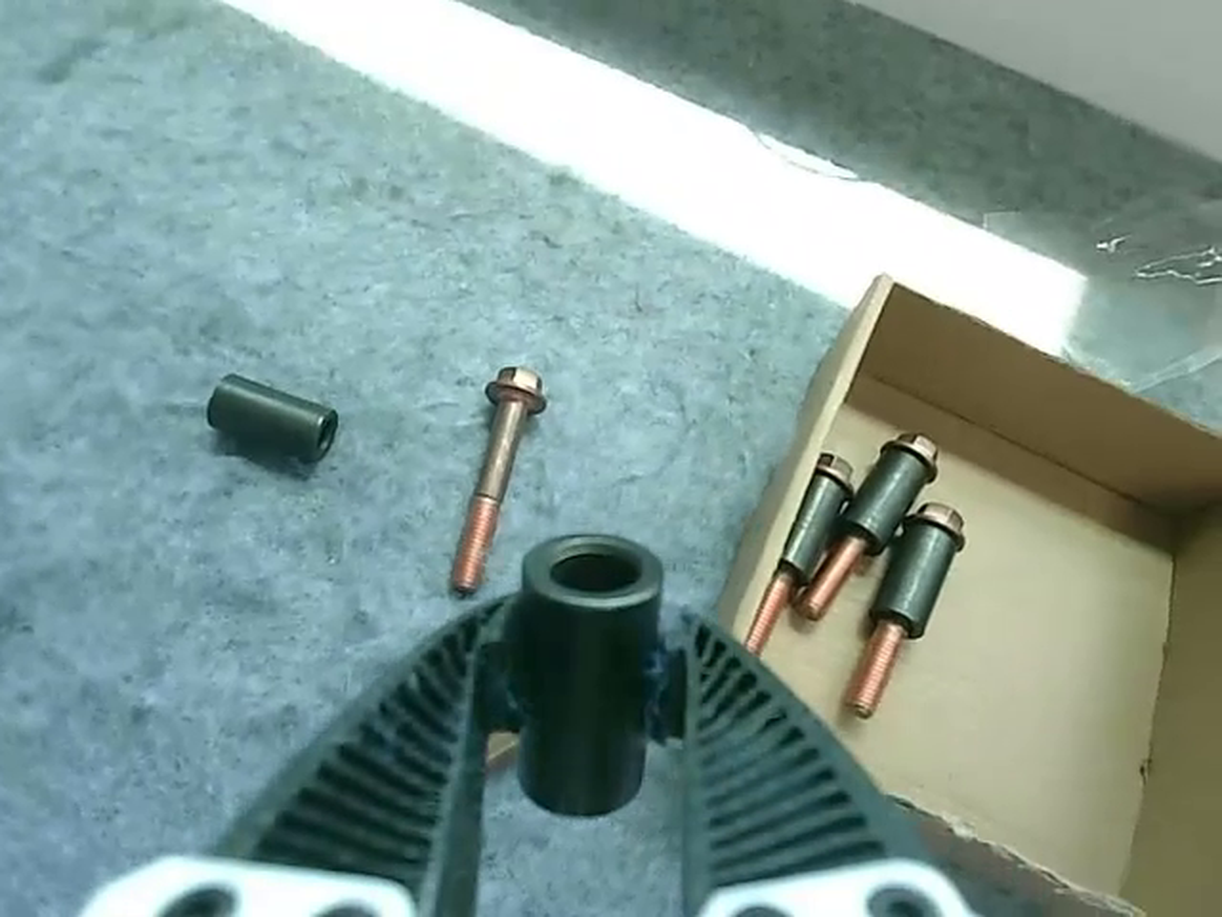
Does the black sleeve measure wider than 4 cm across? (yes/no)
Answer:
no
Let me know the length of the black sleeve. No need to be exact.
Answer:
4 cm
